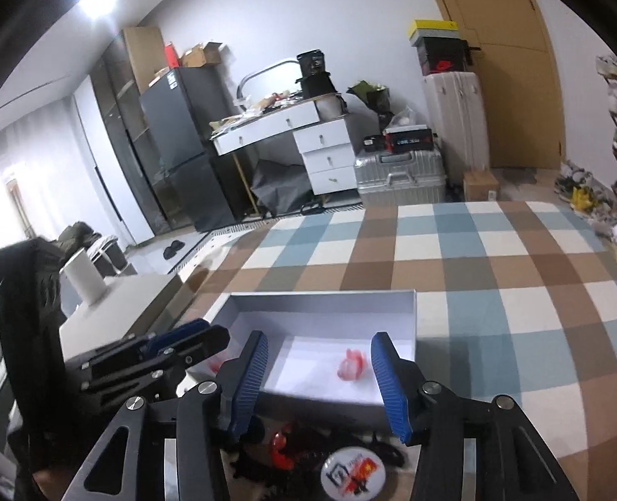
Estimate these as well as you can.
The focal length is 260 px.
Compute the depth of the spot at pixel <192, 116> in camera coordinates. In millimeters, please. Its depth is about 1591 millimetres.
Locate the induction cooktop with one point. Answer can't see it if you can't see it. can't see it
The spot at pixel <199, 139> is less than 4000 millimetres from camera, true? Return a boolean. True
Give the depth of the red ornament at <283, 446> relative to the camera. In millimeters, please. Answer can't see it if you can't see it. 149 millimetres, roughly.
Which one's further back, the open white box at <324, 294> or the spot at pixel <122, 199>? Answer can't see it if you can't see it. The spot at pixel <122, 199>, by depth.
